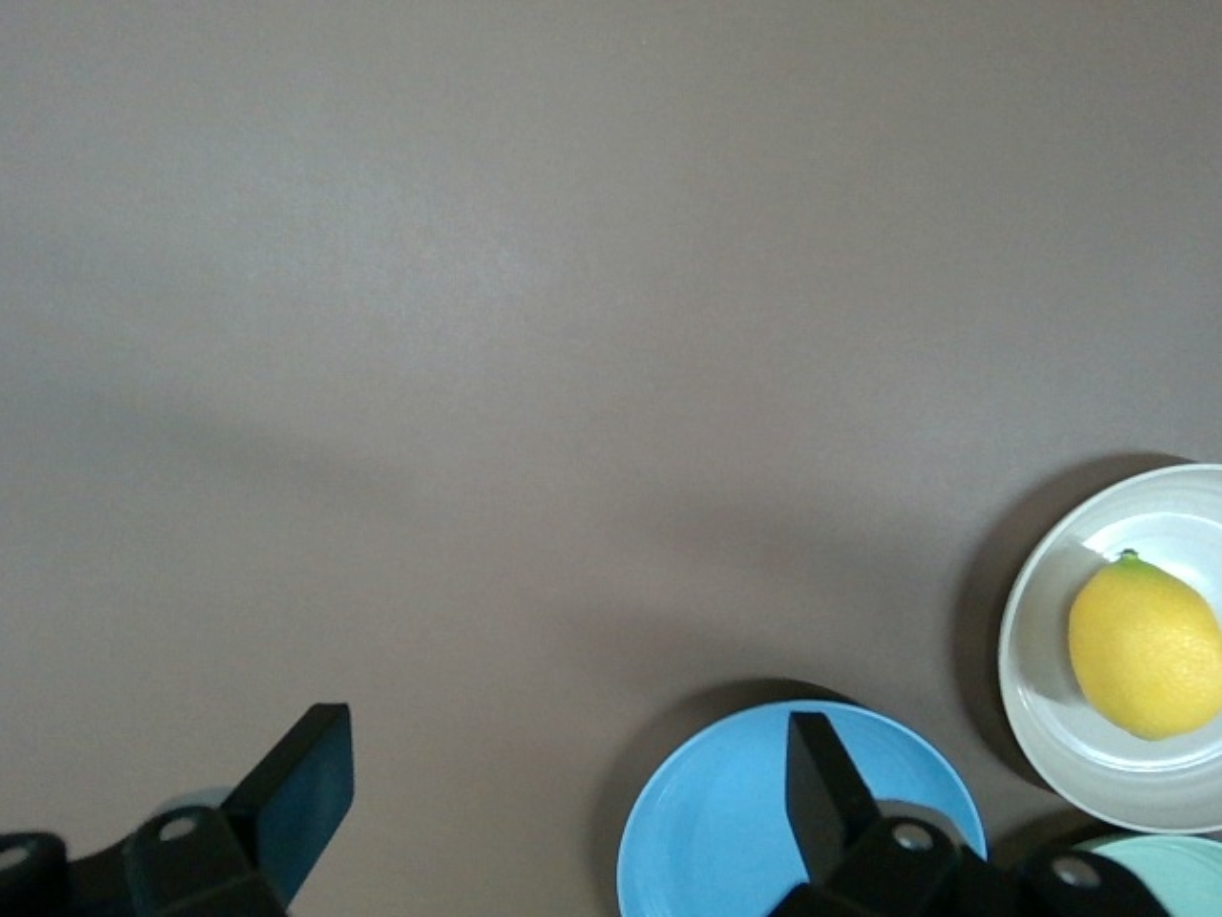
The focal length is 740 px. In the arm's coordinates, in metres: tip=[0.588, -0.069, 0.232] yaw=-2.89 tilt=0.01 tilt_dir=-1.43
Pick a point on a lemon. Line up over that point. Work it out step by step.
Lemon: at (1142, 629)
Where the gripper would land: (597, 551)
Offset right in the picture ~ 0.263 m
Offset up in the picture ~ -0.034 m
Picture right, in the arm's axes = (cos(yaw), sin(yaw)) = (cos(-2.89), sin(-2.89)) = (-0.969, -0.249)
Picture up, in the arm's axes = (-sin(yaw), cos(yaw)) = (0.249, -0.969)
Move = offset right * picture right + offset up * picture up = 0.263 * (-0.969, -0.249) + (-0.034) * (0.249, -0.969) = (-0.263, -0.033) m
Goal = tip + move = (0.588, -0.069) + (-0.263, -0.033) = (0.325, -0.102) m
Length of the move = sqrt((-0.263)**2 + (-0.033)**2) = 0.265 m
Lined up before the move (within 0.02 m)? 0.265 >= 0.02, so no
